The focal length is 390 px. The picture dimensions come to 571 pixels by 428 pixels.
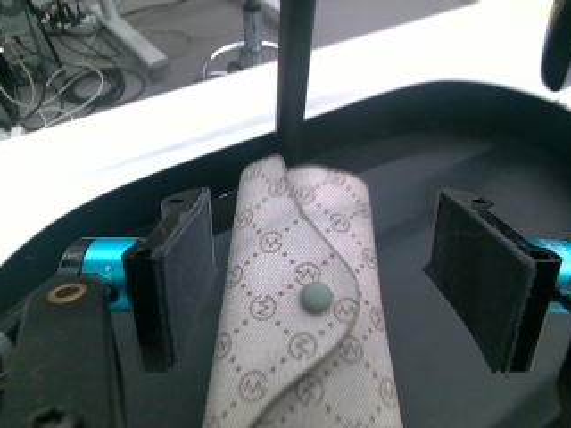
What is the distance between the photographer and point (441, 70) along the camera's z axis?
0.908 feet

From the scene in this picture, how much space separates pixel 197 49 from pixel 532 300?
1.582 metres

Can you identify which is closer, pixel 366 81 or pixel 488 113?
pixel 488 113

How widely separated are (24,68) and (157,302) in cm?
146.1

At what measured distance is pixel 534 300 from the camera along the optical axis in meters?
0.072

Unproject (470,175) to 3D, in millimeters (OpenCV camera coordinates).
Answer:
(101, -21, 209)

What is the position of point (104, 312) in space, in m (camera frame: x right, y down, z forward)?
(-0.029, 0.016, 0.063)

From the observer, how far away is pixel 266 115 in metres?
0.252

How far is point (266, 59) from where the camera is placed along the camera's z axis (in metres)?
1.346

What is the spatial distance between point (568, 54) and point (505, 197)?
0.071 m

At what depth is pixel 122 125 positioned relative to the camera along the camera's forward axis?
23.9 centimetres

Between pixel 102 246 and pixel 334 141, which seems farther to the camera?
pixel 334 141

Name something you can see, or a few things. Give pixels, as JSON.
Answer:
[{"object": "patterned pouch", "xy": [304, 302]}]

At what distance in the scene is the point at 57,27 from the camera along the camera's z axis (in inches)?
57.88

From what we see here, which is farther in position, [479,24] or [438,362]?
[479,24]

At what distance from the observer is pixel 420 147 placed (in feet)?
0.719

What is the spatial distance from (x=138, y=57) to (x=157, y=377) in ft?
4.672

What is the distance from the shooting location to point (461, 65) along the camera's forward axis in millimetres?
282
